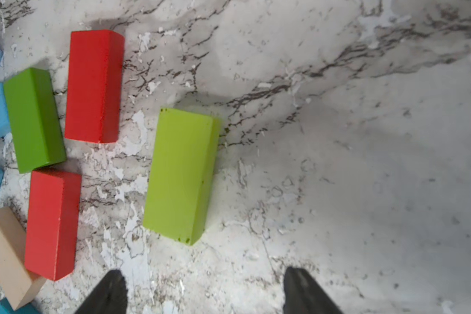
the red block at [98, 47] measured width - 3.2cm
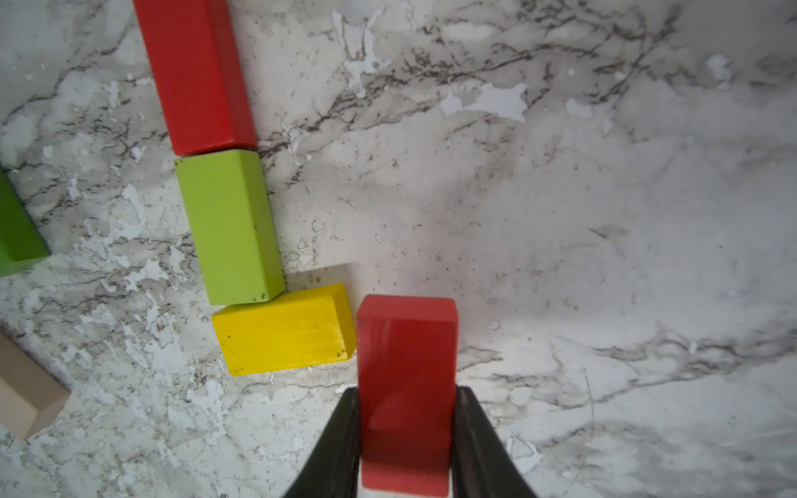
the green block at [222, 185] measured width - 3.3cm
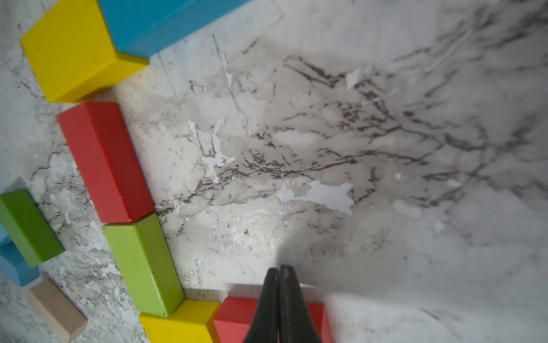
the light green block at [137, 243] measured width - 3.3cm
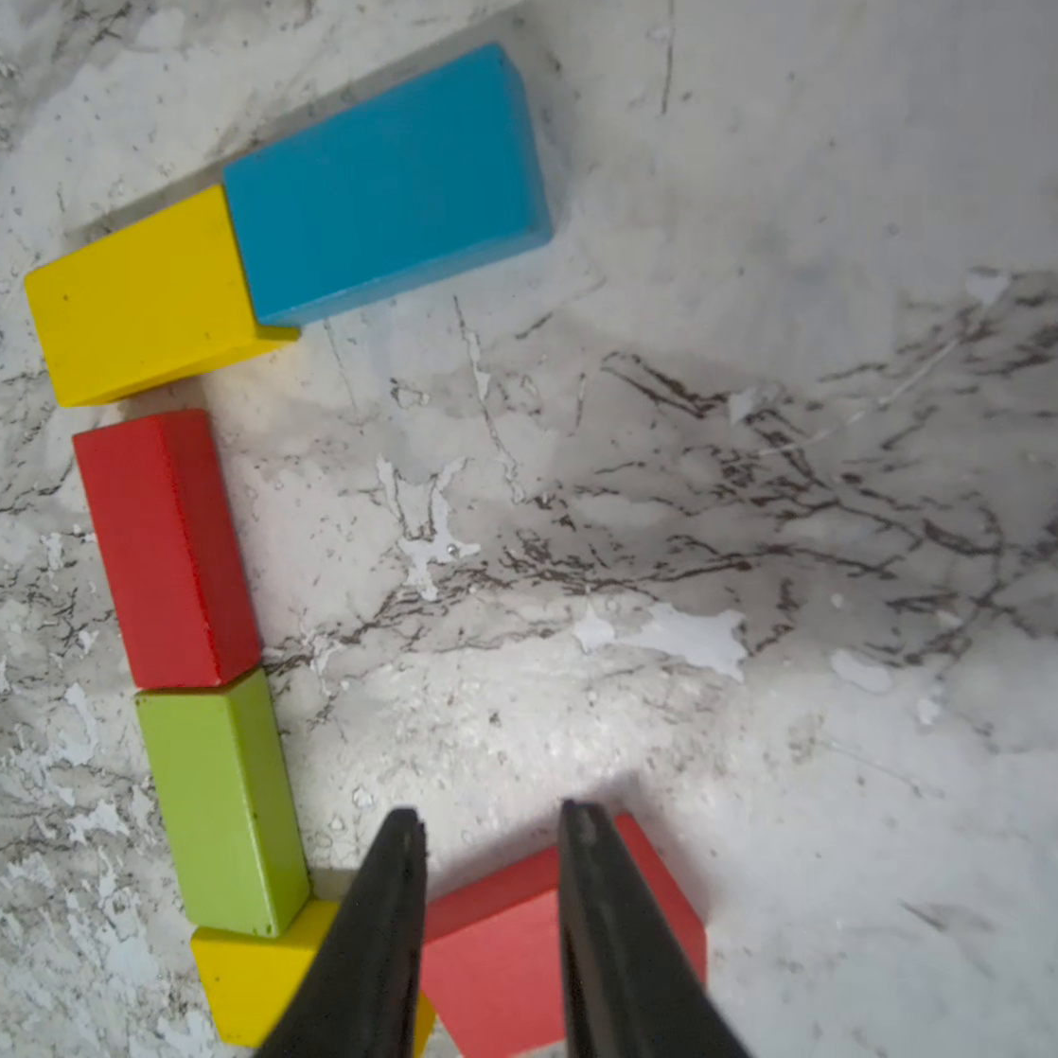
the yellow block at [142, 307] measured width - 3.2cm
